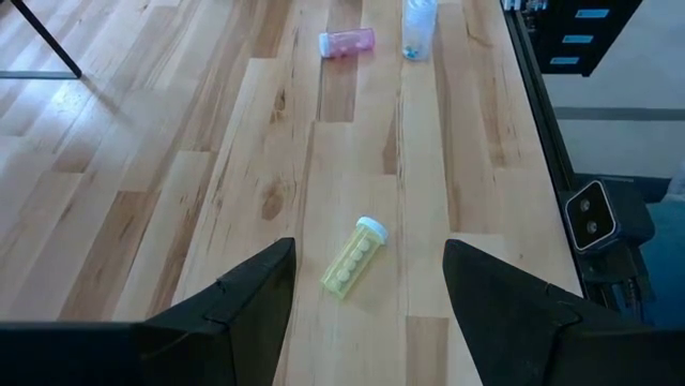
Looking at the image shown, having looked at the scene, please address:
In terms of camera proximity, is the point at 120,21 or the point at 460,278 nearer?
the point at 460,278

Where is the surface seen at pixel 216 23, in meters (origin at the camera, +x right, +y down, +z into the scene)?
(-0.171, -0.231, 0.461)

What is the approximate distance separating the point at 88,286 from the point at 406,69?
373 mm

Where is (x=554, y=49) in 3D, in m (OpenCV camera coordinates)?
(0.359, -0.249, 0.586)

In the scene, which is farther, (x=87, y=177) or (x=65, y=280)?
(x=87, y=177)

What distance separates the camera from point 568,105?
140.8 cm

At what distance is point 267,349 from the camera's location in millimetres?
78

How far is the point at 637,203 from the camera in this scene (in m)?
0.234

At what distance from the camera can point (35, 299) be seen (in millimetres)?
276

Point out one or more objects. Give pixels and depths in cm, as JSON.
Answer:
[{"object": "yellow-green bottle", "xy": [354, 255], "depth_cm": 28.3}, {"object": "pink bottle", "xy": [346, 42], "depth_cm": 40.2}]

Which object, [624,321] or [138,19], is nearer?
[624,321]

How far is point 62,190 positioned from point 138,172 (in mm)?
72

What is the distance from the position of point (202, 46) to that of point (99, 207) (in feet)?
0.774

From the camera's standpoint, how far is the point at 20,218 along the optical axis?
0.317 meters

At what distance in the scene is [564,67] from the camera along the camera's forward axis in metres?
0.612

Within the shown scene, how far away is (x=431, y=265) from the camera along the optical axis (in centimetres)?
27.6

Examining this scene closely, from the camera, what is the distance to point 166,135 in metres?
0.361

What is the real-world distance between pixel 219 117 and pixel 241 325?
0.347 m
